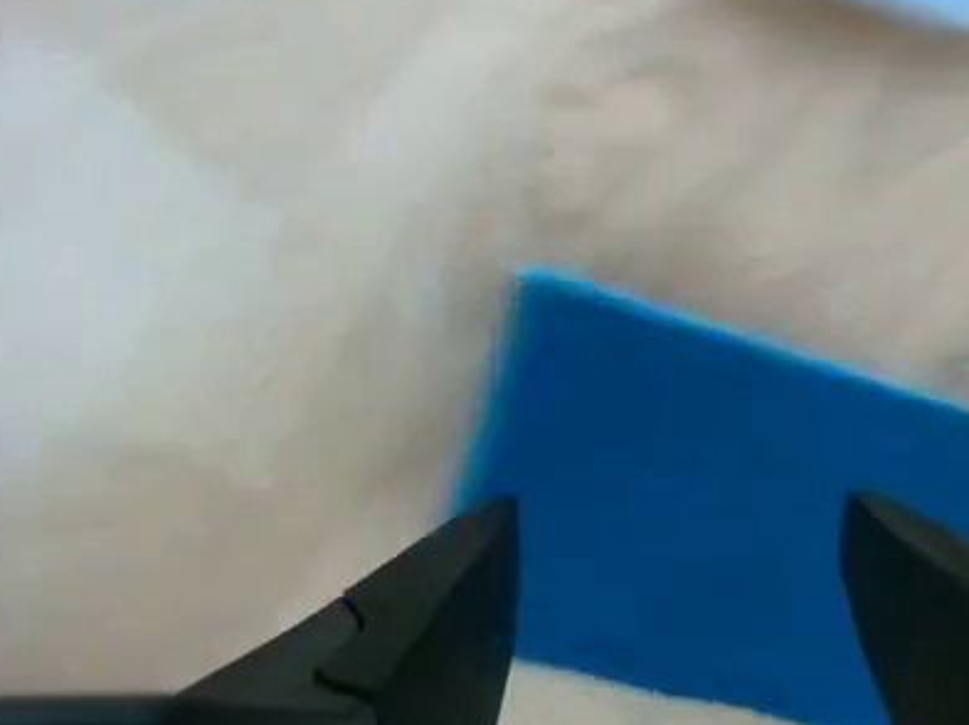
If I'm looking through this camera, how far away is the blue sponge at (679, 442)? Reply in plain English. About 14.6 cm from the camera.
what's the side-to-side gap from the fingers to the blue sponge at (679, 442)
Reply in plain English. 0.4 cm to the right, roughly.
